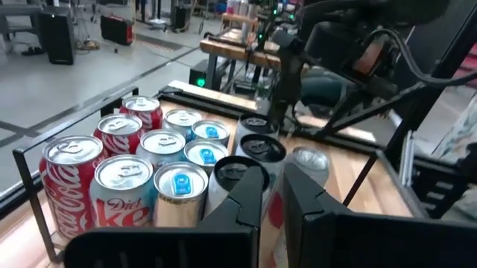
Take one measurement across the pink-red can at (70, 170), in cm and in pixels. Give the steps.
True size ~ 11.8 cm
Opposite edges: (58, 232), (78, 136)
Apparent size = sqrt((78 - 58)**2 + (232 - 136)**2) = 98 px
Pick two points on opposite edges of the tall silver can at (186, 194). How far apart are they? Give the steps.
True size ~ 4.2 cm
Opposite edges: (157, 194), (204, 194)
Apparent size = 204 - 157 = 47 px
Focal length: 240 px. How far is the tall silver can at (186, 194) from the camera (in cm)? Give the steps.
Depth = focal length * true size / apparent size = 240 * 4.2 / 47 = 21.4 cm
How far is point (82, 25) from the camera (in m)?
4.36
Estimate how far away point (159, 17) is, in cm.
545.1
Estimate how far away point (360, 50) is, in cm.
27.6
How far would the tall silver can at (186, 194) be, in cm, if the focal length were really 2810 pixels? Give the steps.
Depth = focal length * true size / apparent size = 2810 * 4.2 / 47 = 251.1 cm
